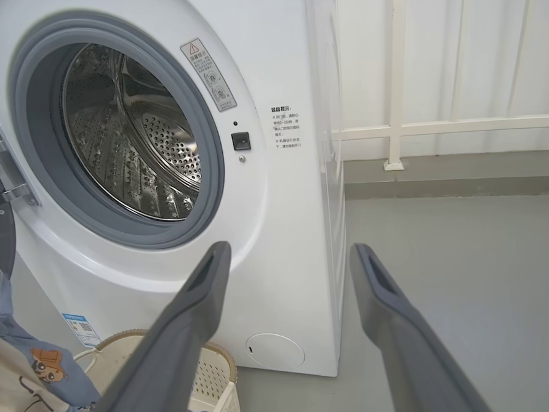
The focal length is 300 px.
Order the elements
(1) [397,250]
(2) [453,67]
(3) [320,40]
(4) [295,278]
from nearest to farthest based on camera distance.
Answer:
1. (3) [320,40]
2. (4) [295,278]
3. (1) [397,250]
4. (2) [453,67]

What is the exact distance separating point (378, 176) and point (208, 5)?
90.4 cm

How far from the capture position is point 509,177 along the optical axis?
0.919 meters

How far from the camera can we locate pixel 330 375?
0.526 m

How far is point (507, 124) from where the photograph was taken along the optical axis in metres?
0.962

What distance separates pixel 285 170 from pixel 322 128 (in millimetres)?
64

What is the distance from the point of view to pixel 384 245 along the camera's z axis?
84.5cm

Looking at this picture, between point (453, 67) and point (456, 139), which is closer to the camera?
point (453, 67)

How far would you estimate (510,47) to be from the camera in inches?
34.16

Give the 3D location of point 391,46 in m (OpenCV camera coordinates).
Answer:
(0.375, -0.509, 0.932)

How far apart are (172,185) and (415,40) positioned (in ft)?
2.823

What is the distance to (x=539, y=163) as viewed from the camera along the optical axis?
95.4 cm

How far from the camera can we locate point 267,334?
19.80 inches

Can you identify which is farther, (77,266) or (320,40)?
(77,266)

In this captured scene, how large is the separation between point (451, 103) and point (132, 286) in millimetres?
1078

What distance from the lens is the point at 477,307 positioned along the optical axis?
2.031 feet

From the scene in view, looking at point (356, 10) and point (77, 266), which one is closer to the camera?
point (77, 266)

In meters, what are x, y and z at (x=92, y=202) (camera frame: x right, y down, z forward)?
(-0.311, -0.005, 0.517)

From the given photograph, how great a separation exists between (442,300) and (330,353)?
0.321 m

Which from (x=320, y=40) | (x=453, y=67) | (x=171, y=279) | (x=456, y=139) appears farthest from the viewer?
(x=456, y=139)

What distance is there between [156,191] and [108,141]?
165 millimetres

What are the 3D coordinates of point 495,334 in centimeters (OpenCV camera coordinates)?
(42.5, 24.7, 56.1)

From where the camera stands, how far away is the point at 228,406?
0.412 meters
